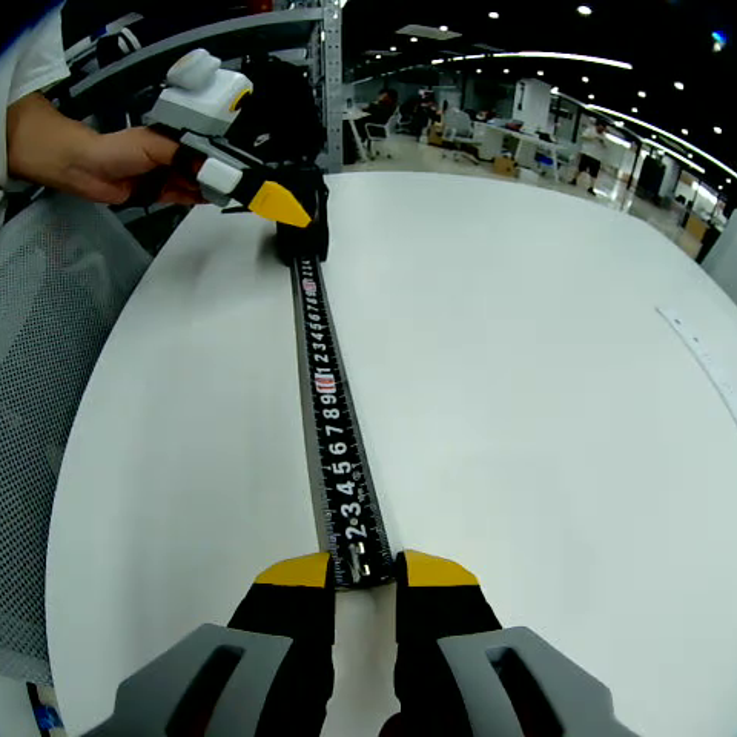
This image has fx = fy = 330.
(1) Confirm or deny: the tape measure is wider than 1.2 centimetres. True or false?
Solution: True.
